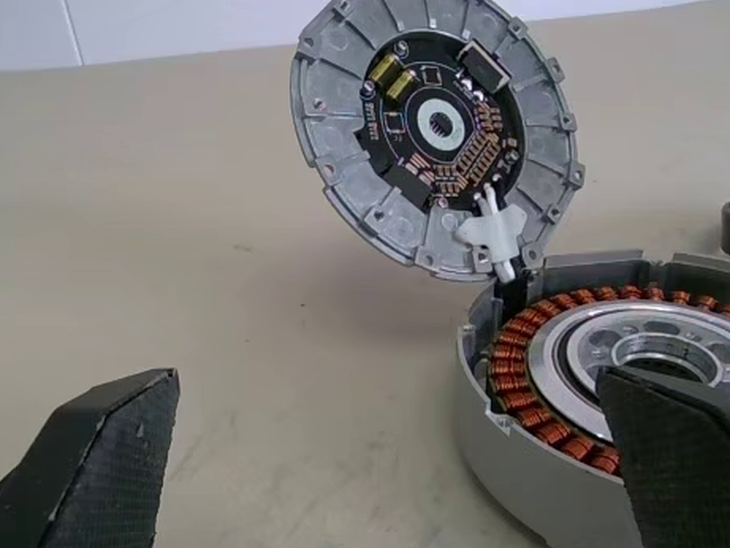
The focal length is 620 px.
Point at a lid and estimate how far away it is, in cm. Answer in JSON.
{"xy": [434, 119], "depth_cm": 17.4}
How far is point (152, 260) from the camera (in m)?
0.260
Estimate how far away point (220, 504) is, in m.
0.149
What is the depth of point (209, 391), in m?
0.184
